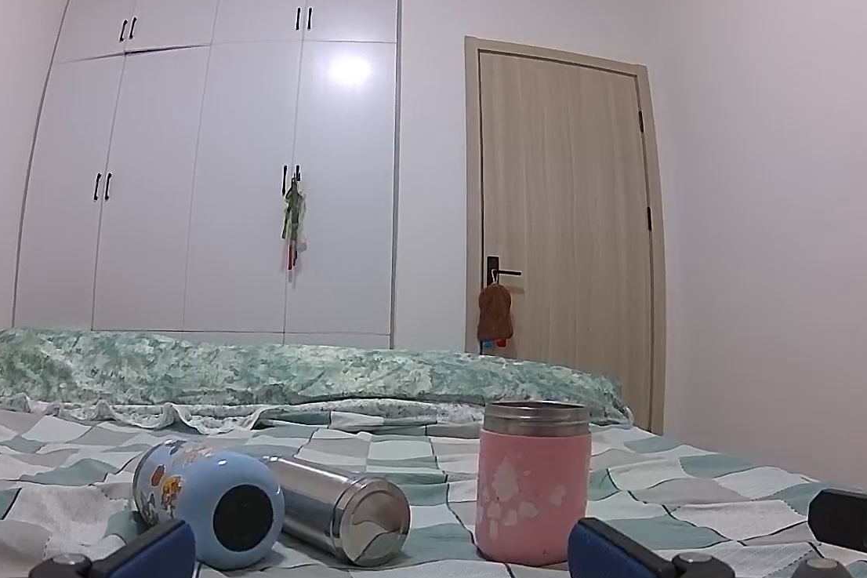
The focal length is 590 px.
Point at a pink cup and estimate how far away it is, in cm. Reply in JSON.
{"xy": [534, 484], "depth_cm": 38.4}
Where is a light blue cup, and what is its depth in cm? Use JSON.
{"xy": [212, 510], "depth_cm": 35.8}
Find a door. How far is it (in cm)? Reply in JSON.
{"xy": [567, 216], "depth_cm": 239.1}
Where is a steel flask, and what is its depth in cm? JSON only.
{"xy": [343, 519], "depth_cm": 38.1}
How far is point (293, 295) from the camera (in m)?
2.342
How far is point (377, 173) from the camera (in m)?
2.348
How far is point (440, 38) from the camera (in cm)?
234.8
